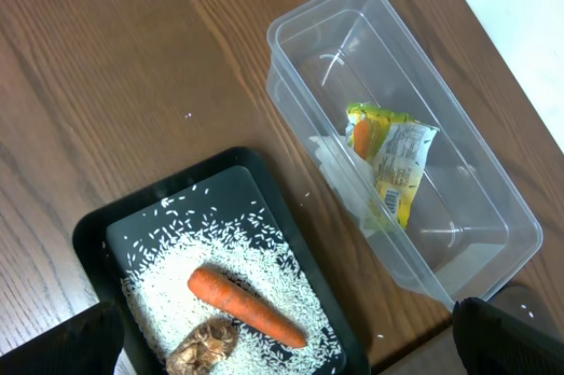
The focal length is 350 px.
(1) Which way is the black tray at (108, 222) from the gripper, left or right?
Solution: left
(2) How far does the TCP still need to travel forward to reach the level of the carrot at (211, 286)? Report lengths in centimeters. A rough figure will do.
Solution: 19 centimeters
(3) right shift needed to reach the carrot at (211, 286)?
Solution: no
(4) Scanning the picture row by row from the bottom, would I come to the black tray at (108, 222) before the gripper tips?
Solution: no
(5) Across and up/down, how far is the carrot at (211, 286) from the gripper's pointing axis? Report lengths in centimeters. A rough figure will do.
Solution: left by 7 centimeters and down by 15 centimeters
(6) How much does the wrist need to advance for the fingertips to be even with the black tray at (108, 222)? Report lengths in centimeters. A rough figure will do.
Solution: 22 centimeters
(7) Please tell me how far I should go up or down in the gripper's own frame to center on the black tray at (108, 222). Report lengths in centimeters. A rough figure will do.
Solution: down by 10 centimeters
